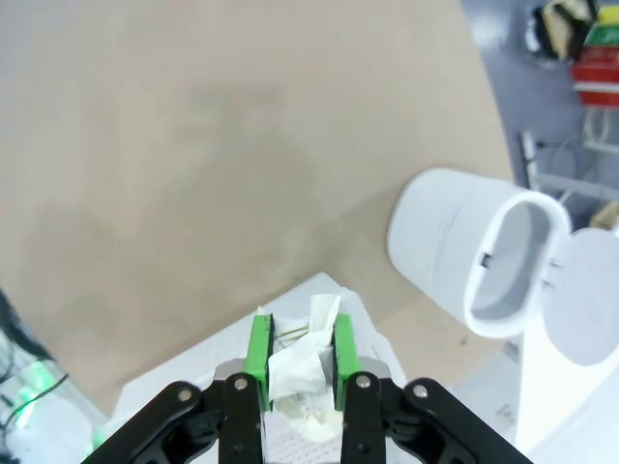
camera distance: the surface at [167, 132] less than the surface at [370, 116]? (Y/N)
Y
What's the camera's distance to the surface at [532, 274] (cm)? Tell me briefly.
Roughly 30.2 cm from the viewpoint.
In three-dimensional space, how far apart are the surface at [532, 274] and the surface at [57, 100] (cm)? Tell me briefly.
approx 48.1 cm
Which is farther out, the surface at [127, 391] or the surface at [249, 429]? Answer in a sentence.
The surface at [127, 391] is further.
